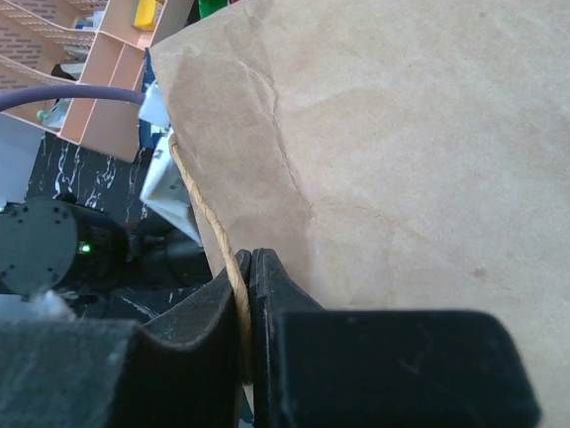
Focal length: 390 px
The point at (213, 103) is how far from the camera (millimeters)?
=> 206 mm
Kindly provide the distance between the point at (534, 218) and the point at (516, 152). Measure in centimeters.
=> 2.9 cm
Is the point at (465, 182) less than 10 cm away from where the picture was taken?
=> no
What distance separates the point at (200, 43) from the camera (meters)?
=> 0.216 m
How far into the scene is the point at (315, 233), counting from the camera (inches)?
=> 7.1 in
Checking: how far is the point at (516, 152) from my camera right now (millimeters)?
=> 160 mm
